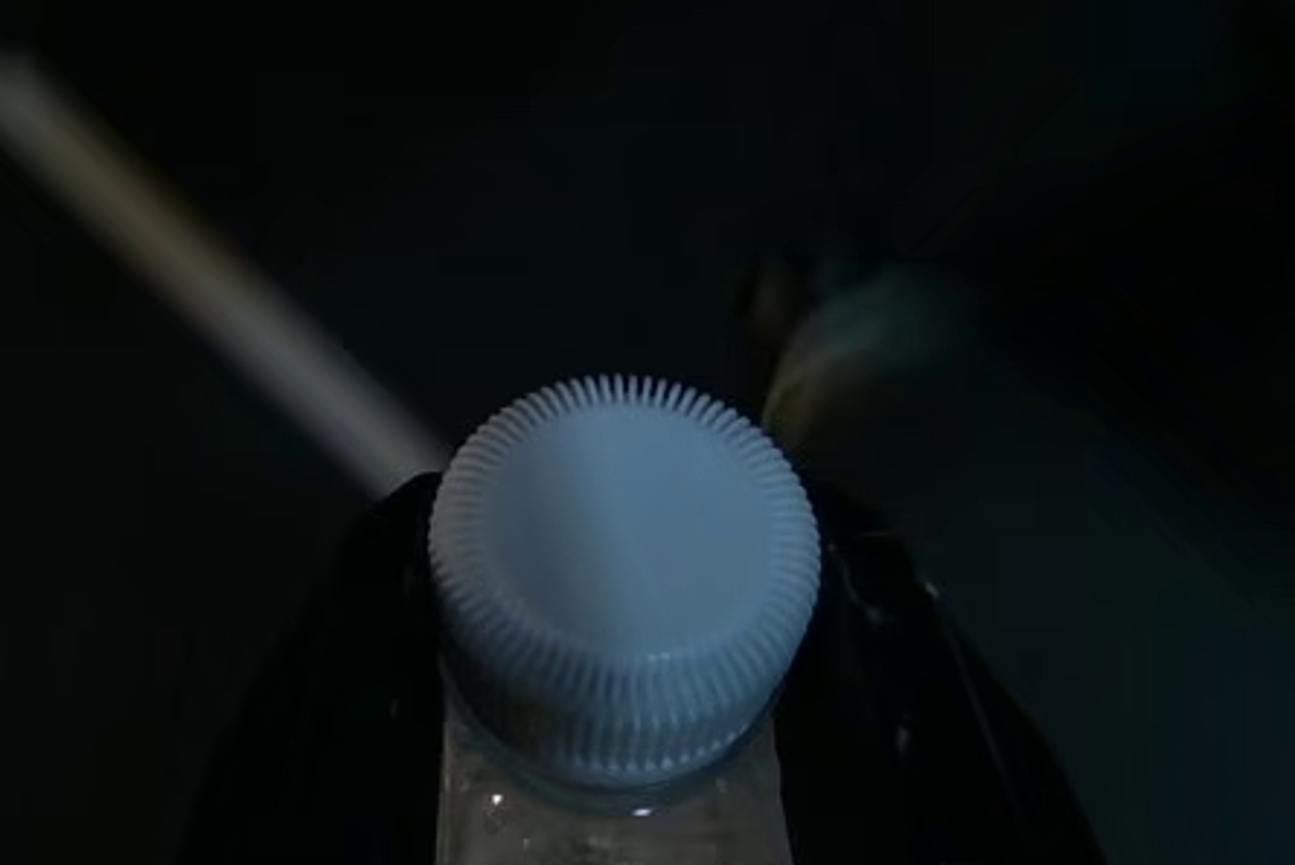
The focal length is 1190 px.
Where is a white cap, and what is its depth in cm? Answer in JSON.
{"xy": [624, 540], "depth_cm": 7.9}
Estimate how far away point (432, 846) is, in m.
0.07
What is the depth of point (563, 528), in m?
0.08
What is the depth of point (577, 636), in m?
0.08
